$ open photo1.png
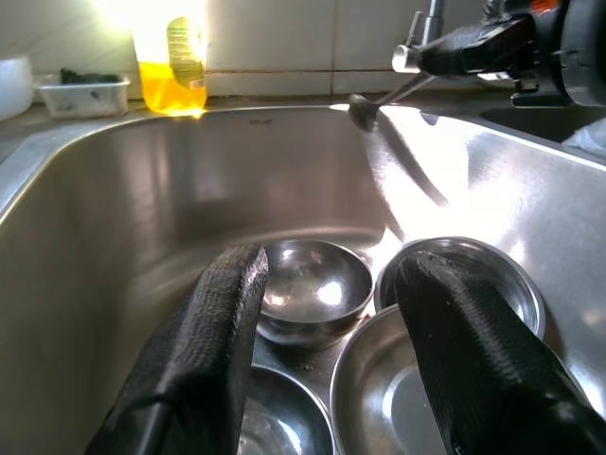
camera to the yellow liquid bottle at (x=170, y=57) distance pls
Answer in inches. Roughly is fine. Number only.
16
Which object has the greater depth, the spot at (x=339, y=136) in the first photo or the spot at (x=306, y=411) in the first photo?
spot at (x=339, y=136) in the first photo
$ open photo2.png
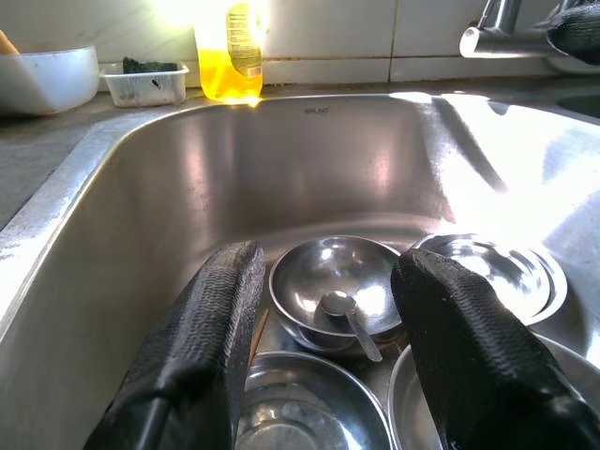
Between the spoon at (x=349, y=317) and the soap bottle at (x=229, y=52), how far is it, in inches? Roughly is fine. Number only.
12
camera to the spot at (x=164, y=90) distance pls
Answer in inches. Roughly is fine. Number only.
16
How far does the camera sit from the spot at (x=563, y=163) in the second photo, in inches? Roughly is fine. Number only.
16
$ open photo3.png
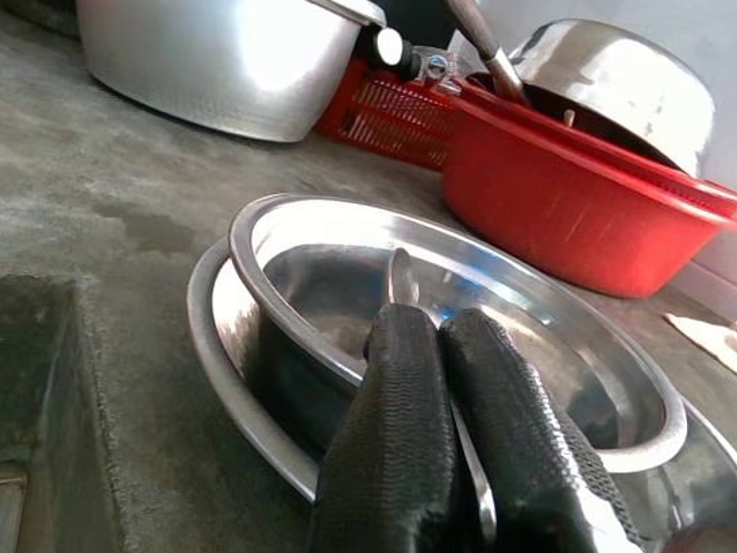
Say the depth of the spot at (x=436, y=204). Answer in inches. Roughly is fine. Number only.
20
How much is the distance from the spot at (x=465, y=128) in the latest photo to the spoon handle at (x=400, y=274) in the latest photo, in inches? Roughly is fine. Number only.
12
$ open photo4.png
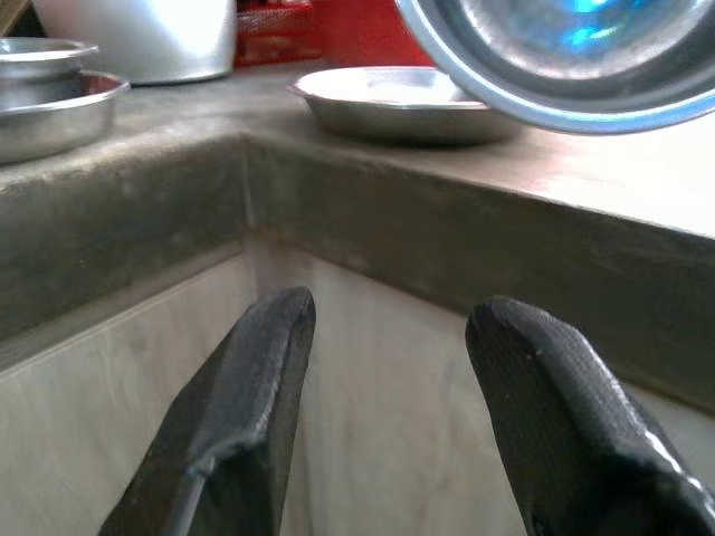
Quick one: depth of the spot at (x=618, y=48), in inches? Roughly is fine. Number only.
8
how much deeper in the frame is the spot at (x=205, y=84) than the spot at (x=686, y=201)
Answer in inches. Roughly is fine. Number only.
13
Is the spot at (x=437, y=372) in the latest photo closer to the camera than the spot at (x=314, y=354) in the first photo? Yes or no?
yes
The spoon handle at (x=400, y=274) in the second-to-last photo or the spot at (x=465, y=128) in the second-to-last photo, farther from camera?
spot at (x=465, y=128) in the second-to-last photo
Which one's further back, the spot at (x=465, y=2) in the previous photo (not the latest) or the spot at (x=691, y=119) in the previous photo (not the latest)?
spot at (x=691, y=119) in the previous photo (not the latest)
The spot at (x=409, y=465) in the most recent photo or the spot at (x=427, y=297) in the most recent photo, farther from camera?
spot at (x=409, y=465) in the most recent photo
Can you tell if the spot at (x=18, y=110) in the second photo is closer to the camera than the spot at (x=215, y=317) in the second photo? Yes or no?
no
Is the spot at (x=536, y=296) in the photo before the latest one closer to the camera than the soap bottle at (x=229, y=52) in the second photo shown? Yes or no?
yes
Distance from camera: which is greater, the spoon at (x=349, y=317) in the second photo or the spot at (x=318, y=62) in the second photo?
spot at (x=318, y=62) in the second photo
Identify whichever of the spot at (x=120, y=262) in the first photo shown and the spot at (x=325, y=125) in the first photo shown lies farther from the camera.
spot at (x=325, y=125) in the first photo shown
